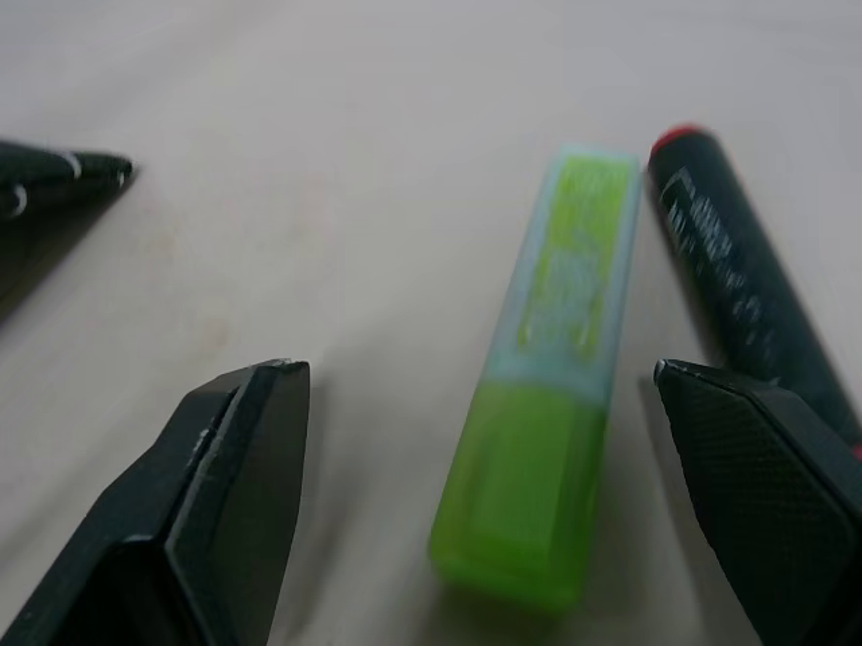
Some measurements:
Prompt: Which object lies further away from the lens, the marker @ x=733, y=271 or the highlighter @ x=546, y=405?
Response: The marker

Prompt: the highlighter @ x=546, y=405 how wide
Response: 2.2 centimeters

